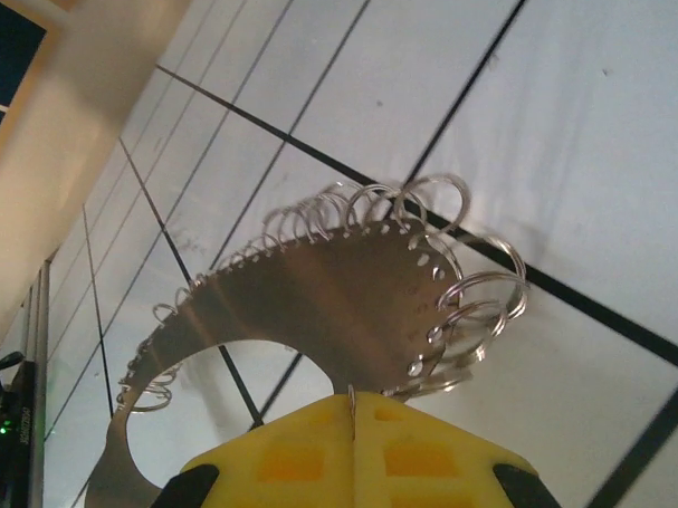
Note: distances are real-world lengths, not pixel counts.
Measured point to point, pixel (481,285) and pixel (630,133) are 5.2 centimetres apart.
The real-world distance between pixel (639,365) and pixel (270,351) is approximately 12.8 centimetres.
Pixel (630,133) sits 10.7 centimetres from the camera.
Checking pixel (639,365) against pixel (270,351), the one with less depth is pixel (639,365).
